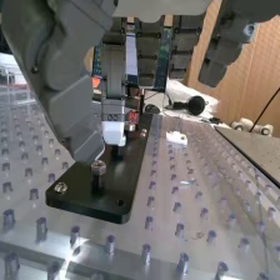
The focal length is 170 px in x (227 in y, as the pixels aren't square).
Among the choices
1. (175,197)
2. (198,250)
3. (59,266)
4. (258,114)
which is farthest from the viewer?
(258,114)

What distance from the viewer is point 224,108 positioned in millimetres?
2653

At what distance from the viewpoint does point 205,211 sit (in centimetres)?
15.2

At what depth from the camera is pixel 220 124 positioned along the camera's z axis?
97.9 cm

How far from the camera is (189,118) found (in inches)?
39.80

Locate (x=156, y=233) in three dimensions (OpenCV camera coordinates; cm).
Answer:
(1.1, 5.2, 12.6)

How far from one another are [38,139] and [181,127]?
1.012 ft

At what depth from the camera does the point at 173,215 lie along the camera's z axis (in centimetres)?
14.5

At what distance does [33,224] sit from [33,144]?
13.2 centimetres

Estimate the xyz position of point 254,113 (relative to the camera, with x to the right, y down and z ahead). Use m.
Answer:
(1.813, -0.320, 2.738)

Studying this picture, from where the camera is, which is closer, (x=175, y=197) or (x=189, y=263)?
(x=189, y=263)

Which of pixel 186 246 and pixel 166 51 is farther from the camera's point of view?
pixel 166 51

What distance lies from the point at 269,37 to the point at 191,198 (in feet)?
10.598

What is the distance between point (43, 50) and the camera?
6.0cm

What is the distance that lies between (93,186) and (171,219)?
7.0cm

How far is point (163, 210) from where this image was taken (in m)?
0.149

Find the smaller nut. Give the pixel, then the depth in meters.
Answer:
[98, 166], 0.148 meters

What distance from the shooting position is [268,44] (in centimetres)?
255.0
